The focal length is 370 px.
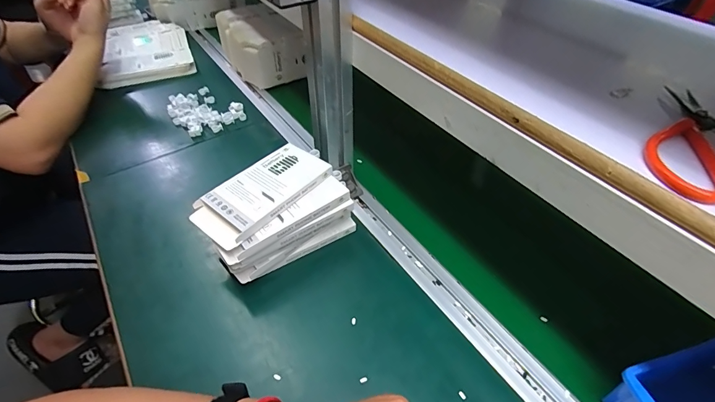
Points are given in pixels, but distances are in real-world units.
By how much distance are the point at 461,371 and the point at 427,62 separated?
0.950 feet

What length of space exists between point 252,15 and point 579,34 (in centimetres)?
58.9

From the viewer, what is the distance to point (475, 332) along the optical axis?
0.395 metres

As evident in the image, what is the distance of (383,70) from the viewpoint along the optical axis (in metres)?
0.459

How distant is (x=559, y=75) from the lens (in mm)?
581

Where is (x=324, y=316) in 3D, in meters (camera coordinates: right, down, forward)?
(-0.036, 0.125, 0.403)

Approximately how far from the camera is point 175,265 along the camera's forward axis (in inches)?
17.32

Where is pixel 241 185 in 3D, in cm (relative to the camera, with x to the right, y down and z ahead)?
(-13.1, -1.7, 42.1)

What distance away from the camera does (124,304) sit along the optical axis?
40.0cm

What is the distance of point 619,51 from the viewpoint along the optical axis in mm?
517

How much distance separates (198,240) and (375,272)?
224 mm

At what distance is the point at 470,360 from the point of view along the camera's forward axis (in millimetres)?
365

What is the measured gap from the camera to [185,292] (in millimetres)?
417

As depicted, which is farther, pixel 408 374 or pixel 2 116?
pixel 2 116

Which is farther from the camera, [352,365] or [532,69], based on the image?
[532,69]

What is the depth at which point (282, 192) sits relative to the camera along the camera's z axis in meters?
0.415

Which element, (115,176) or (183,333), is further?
(115,176)

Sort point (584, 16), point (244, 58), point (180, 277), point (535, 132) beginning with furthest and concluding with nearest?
point (244, 58) > point (584, 16) > point (180, 277) > point (535, 132)

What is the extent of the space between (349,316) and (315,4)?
1.047ft

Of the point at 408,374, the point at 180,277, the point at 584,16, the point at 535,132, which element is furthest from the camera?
the point at 584,16

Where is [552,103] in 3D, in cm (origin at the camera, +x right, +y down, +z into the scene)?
(32.0, -16.0, 61.4)

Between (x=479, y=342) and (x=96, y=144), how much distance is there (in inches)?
25.66

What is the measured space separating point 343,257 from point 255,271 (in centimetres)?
10.6
